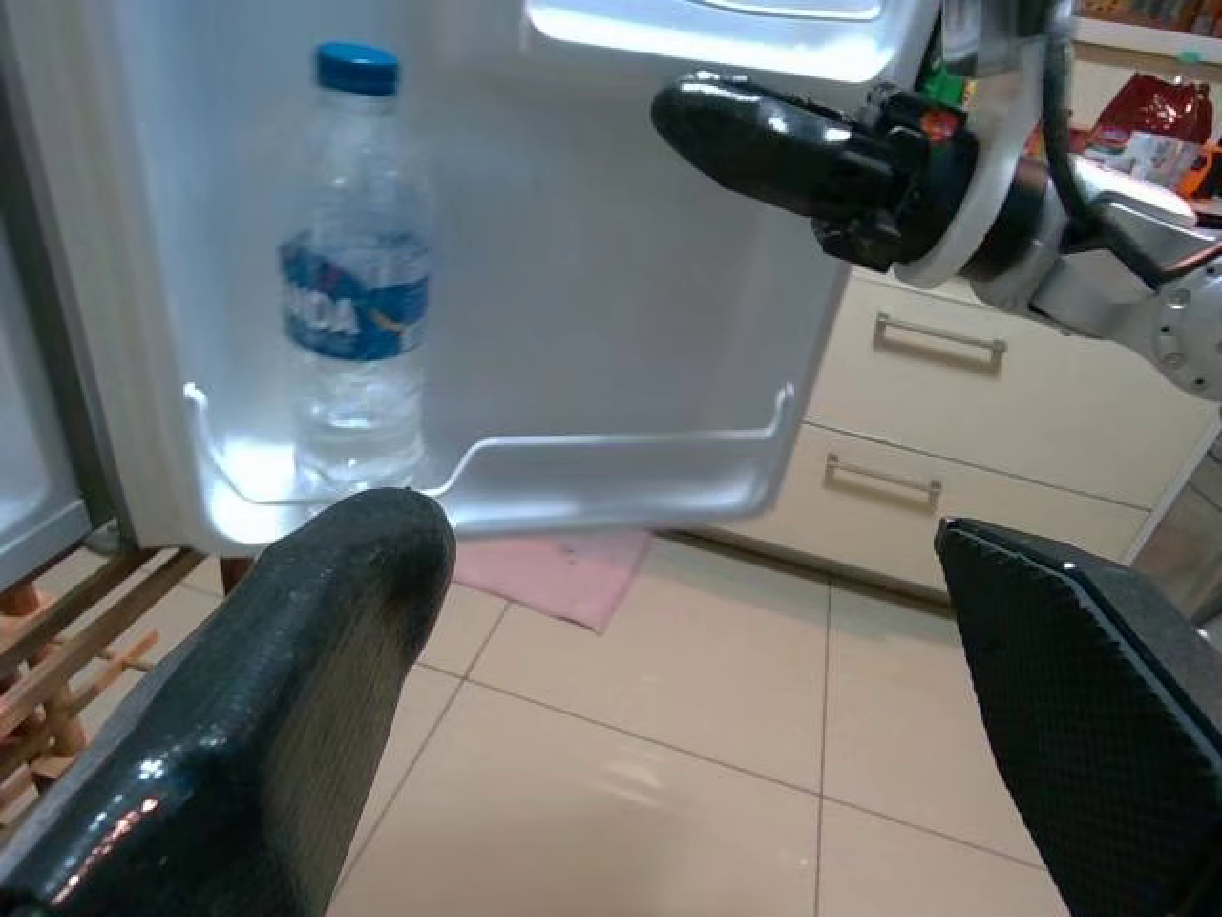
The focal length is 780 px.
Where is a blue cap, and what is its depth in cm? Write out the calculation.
Location: (350, 67)
Edges: (317, 68), (398, 68)
Size in the image = 398 - 317 = 81 px
Actual size ≈ 2.6 cm
Distance from the camera = focal length · actual size / size in the image = 780 · 2.6 / 81 = 25.0 cm
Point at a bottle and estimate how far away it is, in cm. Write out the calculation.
Location: (354, 258)
Edges: (281, 266), (428, 266)
Size in the image = 428 - 281 = 147 px
Actual size ≈ 5.4 cm
Distance from the camera = focal length · actual size / size in the image = 780 · 5.4 / 147 = 28.7 cm
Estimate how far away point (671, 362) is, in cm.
39.8
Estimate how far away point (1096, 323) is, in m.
0.30
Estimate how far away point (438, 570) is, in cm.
9.0
